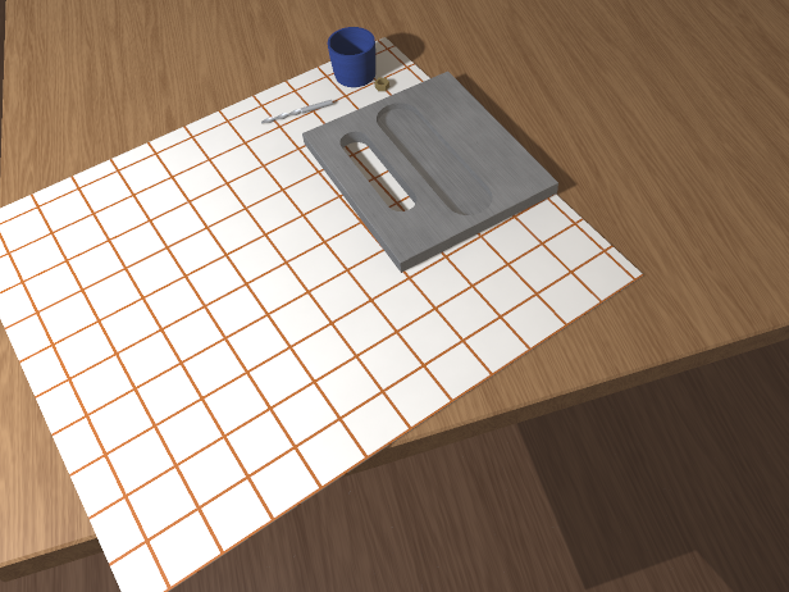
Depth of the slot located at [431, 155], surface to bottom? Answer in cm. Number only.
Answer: 0.7
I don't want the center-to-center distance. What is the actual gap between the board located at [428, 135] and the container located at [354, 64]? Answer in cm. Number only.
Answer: 3.9
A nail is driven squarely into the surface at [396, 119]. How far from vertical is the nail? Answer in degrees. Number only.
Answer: 0
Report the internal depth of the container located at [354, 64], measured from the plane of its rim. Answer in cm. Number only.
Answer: 3.5
